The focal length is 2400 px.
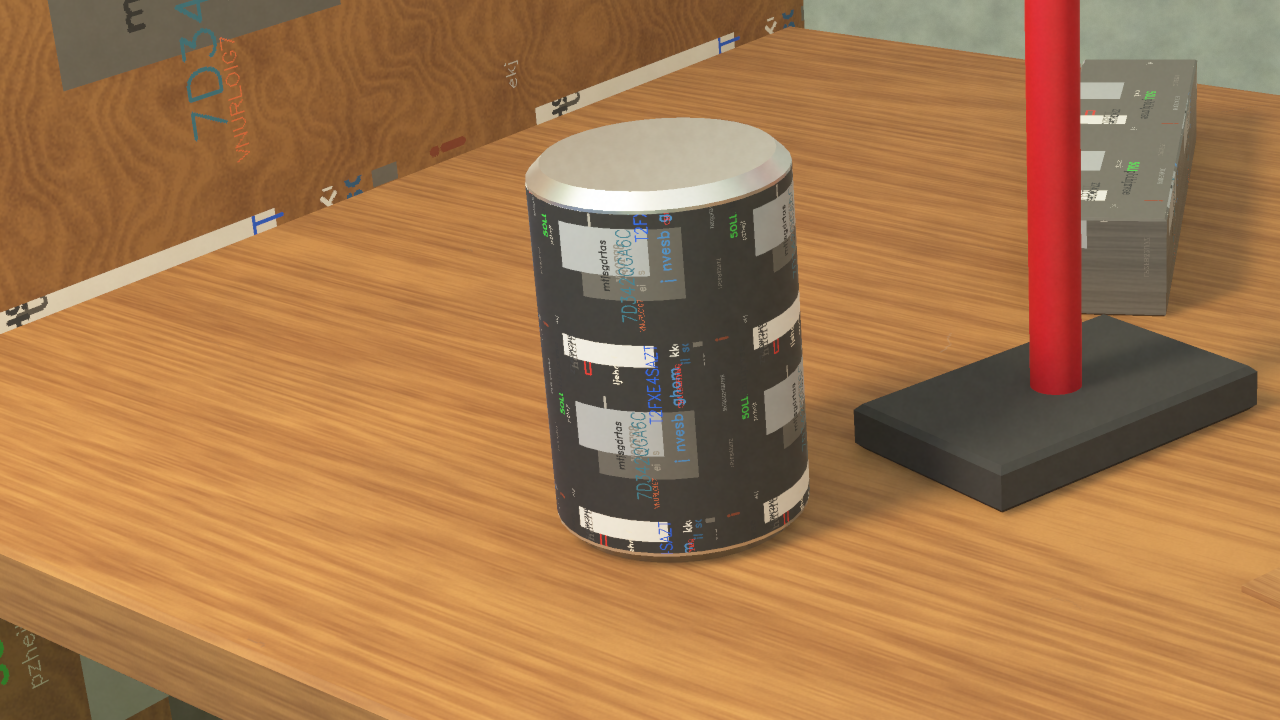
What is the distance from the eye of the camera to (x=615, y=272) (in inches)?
25.18

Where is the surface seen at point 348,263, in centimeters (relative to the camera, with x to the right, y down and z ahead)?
(-11.3, -3.7, 92.8)

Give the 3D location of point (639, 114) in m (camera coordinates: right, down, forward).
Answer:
(0.000, -0.111, 1.083)

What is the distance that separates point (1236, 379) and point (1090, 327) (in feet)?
0.190

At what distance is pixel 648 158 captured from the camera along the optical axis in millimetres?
659

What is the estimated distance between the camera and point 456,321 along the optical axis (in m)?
0.861

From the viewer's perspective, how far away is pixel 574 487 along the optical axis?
2.225ft

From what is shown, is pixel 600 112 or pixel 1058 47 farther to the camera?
pixel 600 112

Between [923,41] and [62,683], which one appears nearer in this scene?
[62,683]

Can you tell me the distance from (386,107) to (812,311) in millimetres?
251

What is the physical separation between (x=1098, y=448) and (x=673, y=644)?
0.497 ft

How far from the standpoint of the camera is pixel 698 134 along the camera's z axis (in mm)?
676

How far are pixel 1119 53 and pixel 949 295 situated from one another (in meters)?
2.720

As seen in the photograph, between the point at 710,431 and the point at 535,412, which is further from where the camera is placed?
the point at 535,412

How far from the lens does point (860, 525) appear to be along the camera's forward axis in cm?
68.7

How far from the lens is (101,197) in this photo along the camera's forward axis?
2.975 ft

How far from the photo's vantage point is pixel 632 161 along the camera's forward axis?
0.658m
